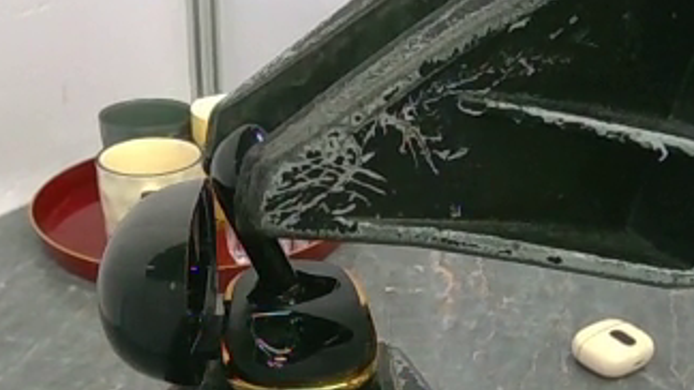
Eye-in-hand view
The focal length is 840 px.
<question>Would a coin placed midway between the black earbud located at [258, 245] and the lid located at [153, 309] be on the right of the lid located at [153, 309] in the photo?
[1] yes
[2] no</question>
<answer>1</answer>
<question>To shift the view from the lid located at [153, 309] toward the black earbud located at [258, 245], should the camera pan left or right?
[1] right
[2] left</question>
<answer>1</answer>
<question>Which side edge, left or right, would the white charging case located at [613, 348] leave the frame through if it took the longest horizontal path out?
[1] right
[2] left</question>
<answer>2</answer>
